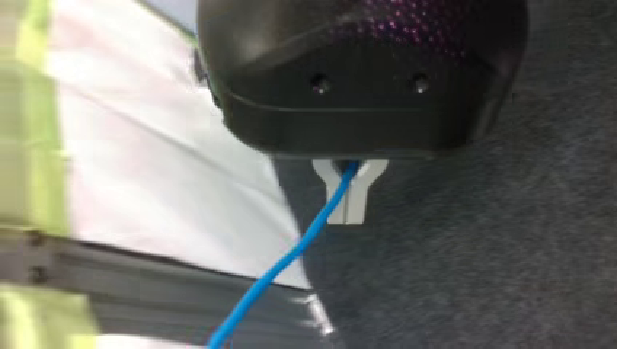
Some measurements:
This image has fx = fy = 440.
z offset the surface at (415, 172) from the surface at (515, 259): 8.5 cm
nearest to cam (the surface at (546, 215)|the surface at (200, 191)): the surface at (546, 215)
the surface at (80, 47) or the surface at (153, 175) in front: the surface at (153, 175)
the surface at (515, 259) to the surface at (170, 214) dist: 33.0 cm
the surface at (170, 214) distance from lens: 42.2 cm
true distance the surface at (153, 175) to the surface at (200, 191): 6.2 cm
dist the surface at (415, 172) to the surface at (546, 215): 14.4 cm
